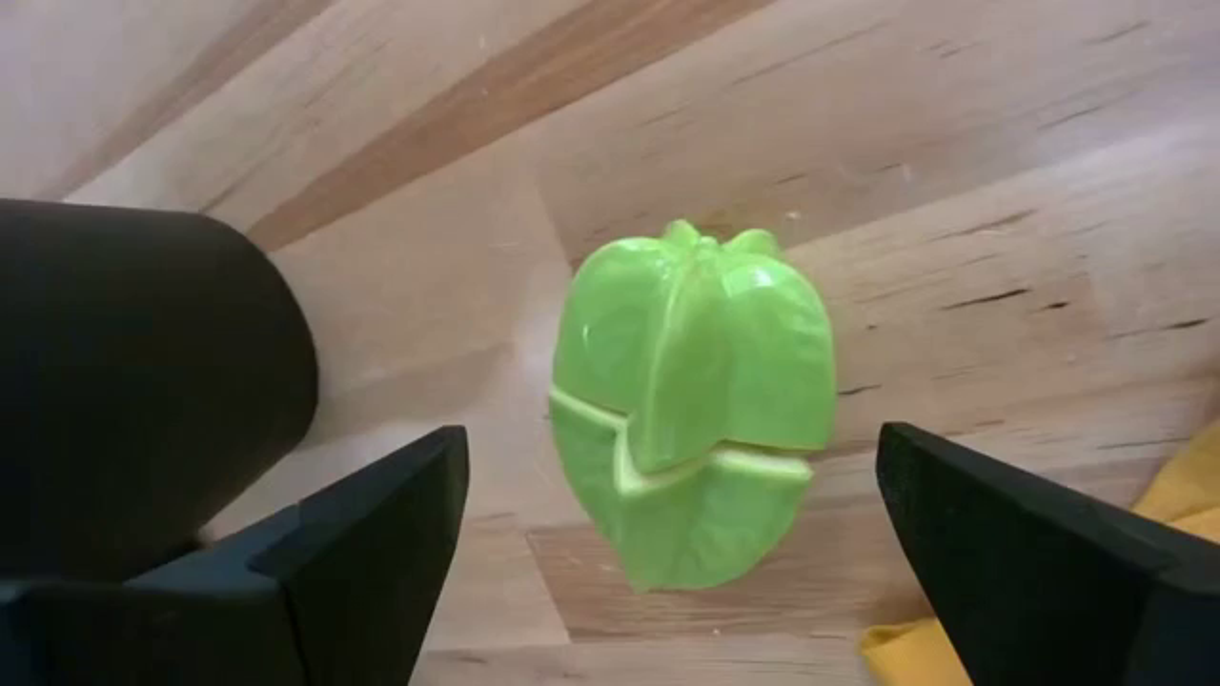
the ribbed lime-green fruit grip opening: 5.2 centimeters
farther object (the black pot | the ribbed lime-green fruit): The black pot
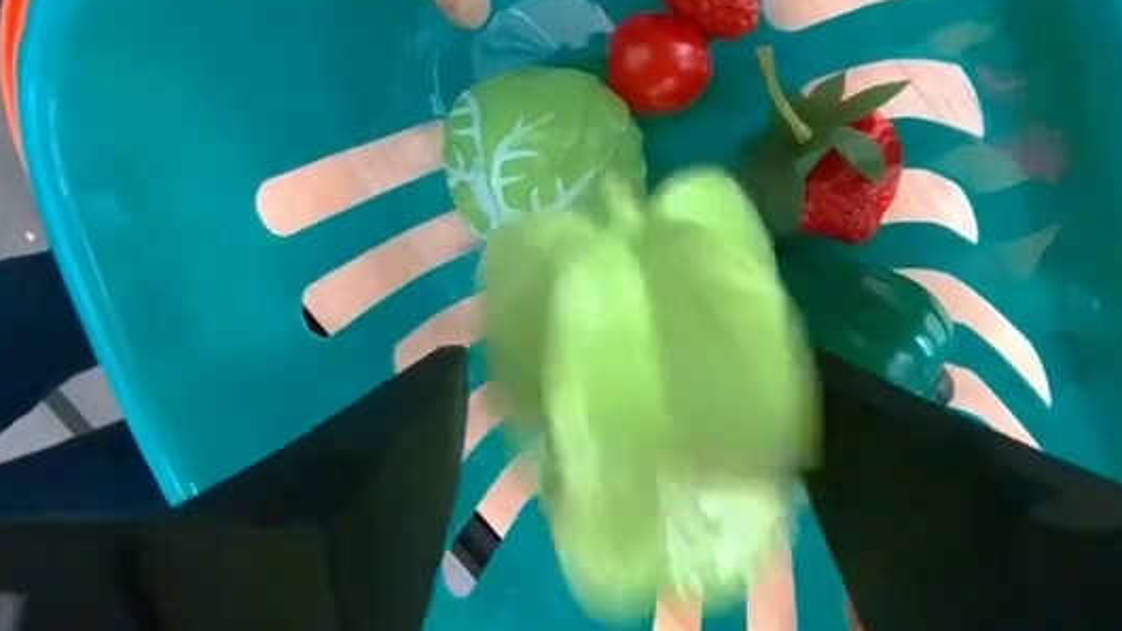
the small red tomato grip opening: 2.4 centimeters
